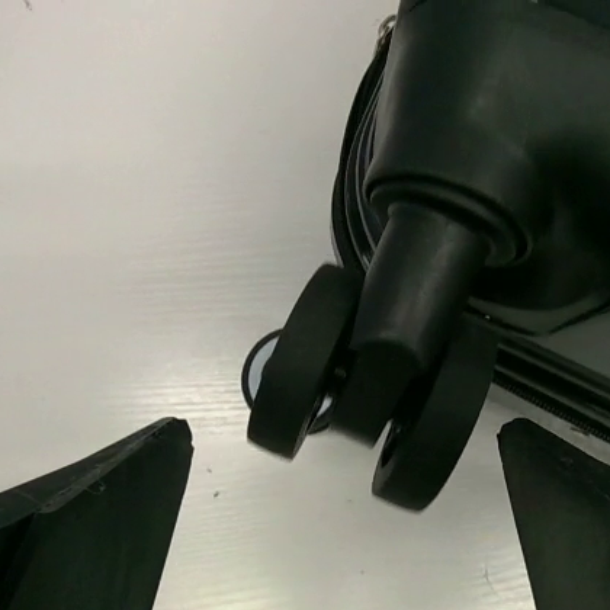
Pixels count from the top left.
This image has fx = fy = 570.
Measured only along the gripper's pointing direction, how far away from the fingertips is the caster wheel located at <291, 363>, in centimeters?
0.6 cm
Is the caster wheel located at <291, 363> leftwards compared to the claw?
(A) No (B) Yes
B
